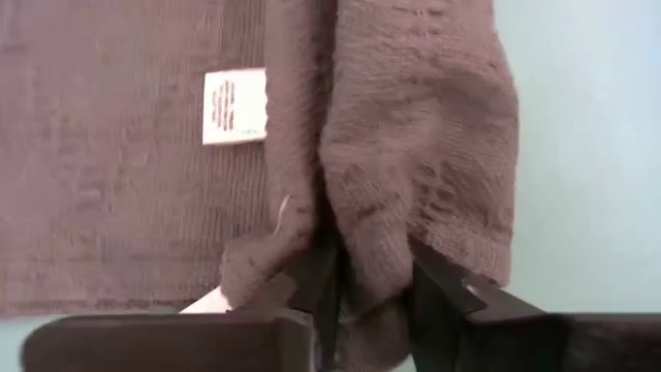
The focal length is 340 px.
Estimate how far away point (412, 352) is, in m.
0.085
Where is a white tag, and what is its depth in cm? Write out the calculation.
Position in the image: (234, 103)
Edges: (234, 69), (234, 143)
Span in pixels = 143 - 69 = 74 px
Actual span ≈ 2.7 cm
Distance from the camera = focal length · actual span / span in pixels = 340 · 2.7 / 74 = 12.4 cm
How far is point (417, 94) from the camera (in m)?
0.094
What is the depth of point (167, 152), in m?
0.113
